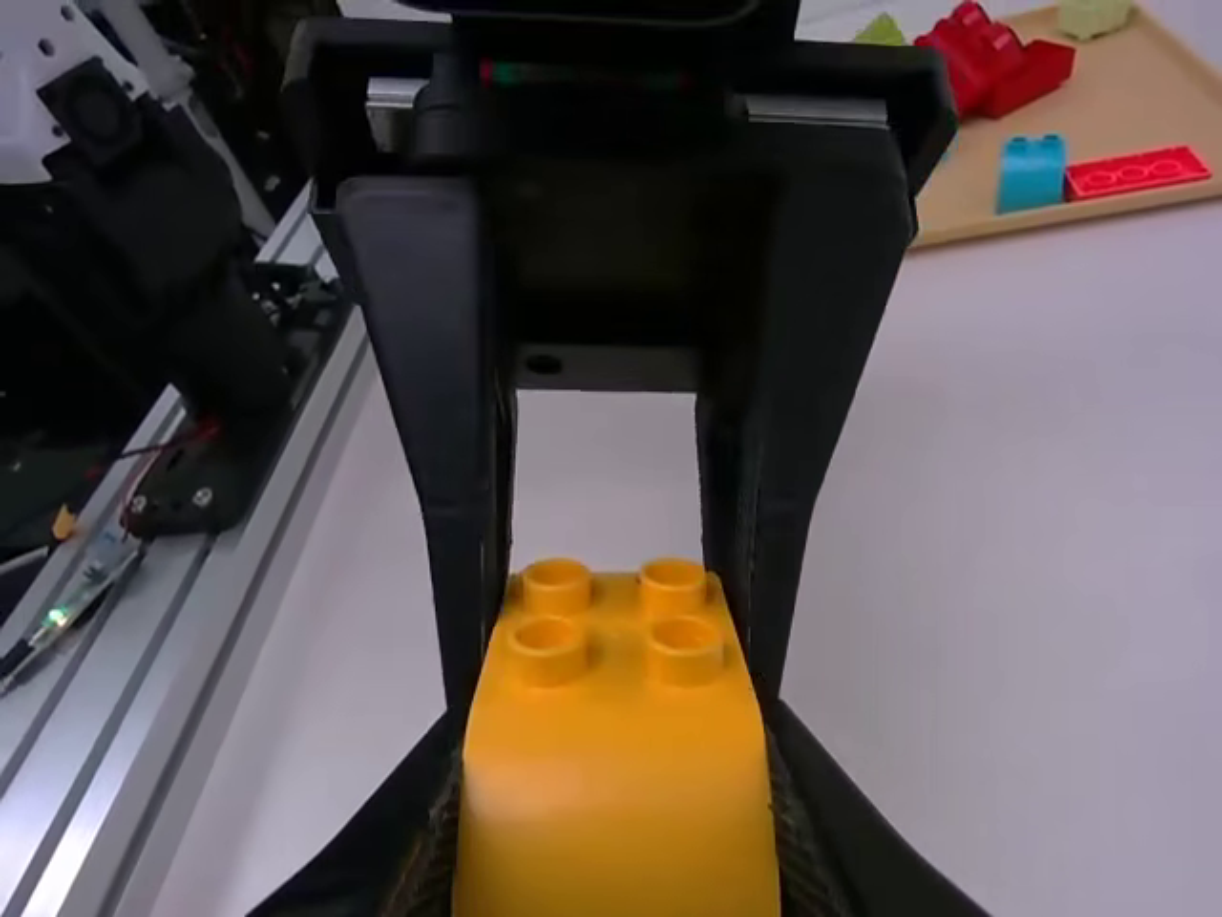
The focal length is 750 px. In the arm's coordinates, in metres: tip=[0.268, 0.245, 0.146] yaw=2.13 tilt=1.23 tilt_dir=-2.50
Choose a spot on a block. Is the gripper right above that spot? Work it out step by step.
Block: at (615, 812)
Where the gripper would land: (618, 742)
Error right in the image ~ 0.003 m
Error up in the image ~ -0.014 m
Image right, in the arm's axes = (cos(yaw), sin(yaw)) = (cos(2.13), sin(2.13)) = (-0.531, 0.848)
Image up, in the arm's axes = (-sin(yaw), cos(yaw)) = (-0.848, -0.531)
Move = error right * image right + error up * image up = 0.003 * (-0.531, 0.848) + (-0.014) * (-0.848, -0.531) = (0.010, 0.010) m
Target = tip + move = (0.268, 0.245) + (0.010, 0.010) = (0.278, 0.255) m
Distance to move = sqrt(0.010**2 + 0.010**2) = 0.014 m
Lined up (within 0.02 m)? 0.014 < 0.02, so yes
